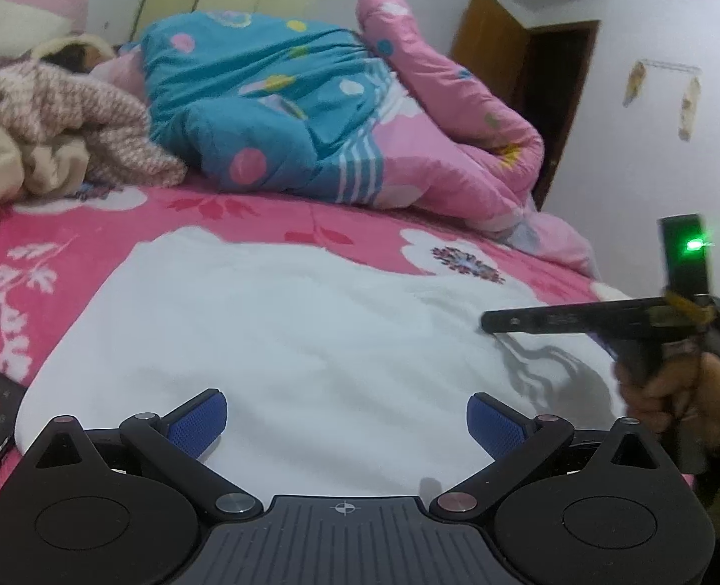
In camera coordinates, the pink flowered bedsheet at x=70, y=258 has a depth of 23.0 cm.
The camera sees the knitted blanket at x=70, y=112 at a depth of 30.9 cm.
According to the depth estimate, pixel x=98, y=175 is 41.1 cm from the camera.
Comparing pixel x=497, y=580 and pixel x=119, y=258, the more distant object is pixel x=119, y=258.
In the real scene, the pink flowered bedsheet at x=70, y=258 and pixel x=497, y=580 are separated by 32.1 cm, point to point.
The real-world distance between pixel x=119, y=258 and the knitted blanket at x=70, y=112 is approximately 24.4 cm.
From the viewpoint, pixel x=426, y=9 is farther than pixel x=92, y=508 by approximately 201.6 cm.
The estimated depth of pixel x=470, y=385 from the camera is 21.5 cm.
